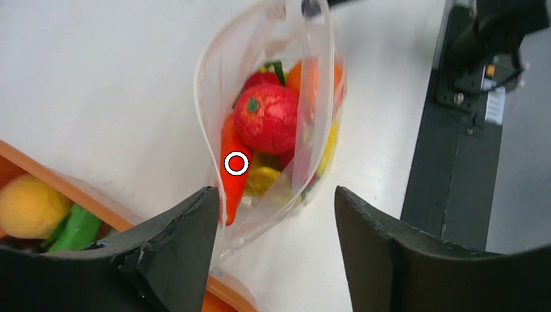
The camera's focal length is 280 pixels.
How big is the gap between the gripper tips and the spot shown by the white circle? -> 124 mm
